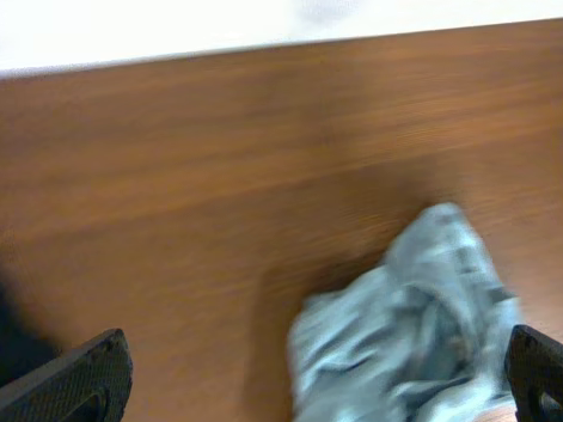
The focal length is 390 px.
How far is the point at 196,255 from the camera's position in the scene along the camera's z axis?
364 millimetres

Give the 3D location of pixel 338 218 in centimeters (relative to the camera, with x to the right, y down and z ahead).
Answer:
(5.9, 0.7, 38.9)

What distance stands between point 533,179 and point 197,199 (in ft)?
1.253

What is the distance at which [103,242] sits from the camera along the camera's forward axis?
35.6 centimetres

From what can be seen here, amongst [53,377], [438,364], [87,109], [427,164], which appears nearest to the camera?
[53,377]

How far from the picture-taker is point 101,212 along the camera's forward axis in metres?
0.360

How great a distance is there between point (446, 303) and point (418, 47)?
11.74 inches

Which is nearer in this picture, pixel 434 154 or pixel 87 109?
pixel 87 109

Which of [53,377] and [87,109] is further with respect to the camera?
[87,109]

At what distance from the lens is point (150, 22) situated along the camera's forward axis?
1.125 ft

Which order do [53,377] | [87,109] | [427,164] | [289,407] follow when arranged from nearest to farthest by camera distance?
1. [53,377]
2. [289,407]
3. [87,109]
4. [427,164]

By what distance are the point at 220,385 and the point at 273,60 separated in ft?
1.055

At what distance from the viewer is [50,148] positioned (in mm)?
365

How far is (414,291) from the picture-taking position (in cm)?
34.4

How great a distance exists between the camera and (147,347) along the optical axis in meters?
0.343

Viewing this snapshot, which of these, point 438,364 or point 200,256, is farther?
point 200,256

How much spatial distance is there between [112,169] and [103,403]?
31.3cm

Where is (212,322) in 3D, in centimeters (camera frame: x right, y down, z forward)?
(-6.1, 9.9, 35.4)

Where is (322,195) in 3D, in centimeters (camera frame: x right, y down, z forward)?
(4.2, -1.6, 39.1)

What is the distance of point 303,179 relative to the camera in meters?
0.391

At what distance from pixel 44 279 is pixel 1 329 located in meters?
0.047

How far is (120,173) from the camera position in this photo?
0.369 meters

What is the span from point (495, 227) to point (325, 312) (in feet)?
0.747
